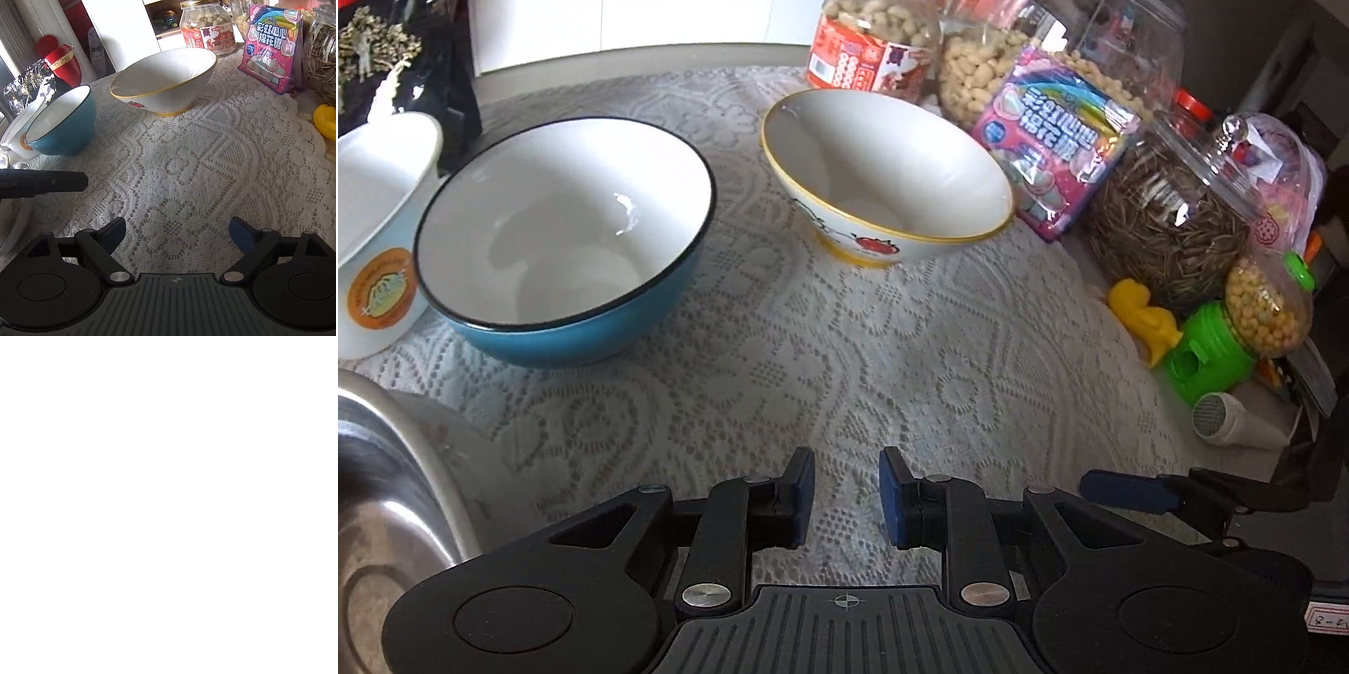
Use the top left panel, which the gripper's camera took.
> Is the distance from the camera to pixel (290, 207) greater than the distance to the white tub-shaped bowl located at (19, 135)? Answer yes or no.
no
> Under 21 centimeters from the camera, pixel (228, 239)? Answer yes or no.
yes
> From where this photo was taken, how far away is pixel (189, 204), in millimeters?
179 millimeters
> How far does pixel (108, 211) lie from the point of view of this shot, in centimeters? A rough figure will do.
20 centimeters
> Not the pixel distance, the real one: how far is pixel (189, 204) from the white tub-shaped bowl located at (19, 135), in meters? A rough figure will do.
0.34 meters
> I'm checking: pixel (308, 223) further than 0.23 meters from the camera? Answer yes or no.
no
